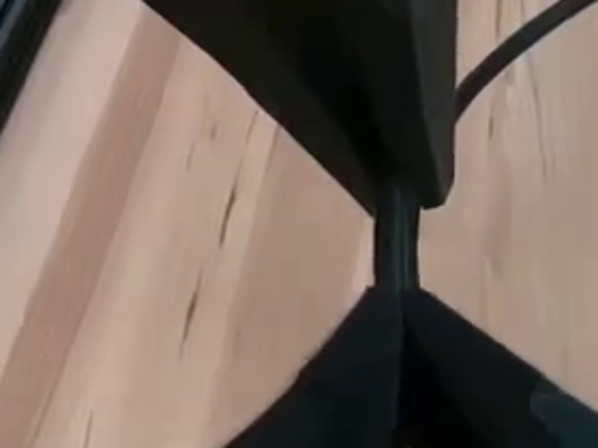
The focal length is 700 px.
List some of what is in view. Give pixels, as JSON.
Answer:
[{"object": "thin black cable", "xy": [397, 241]}]

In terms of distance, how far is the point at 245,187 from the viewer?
278 mm

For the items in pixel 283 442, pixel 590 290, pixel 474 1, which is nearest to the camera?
pixel 283 442

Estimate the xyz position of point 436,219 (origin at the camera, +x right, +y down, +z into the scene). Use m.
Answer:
(0.049, -0.002, 0.247)

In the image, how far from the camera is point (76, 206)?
0.299 meters

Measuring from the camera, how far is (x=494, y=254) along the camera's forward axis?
0.770ft

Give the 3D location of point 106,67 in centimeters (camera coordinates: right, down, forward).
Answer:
(-9.1, -7.4, 33.2)

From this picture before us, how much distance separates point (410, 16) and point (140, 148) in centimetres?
21.9

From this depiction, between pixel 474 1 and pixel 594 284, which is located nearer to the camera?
pixel 594 284

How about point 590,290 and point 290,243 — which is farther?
point 290,243

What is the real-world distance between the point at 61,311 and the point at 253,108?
11.3 centimetres

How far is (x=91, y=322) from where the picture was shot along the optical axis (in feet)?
0.890

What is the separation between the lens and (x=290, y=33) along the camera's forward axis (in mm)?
108

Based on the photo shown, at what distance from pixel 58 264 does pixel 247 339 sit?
3.62 inches

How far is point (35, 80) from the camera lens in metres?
0.343

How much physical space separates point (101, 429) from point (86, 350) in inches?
1.24

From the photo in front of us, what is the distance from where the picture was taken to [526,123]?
254 millimetres

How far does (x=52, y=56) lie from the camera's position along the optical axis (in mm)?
348
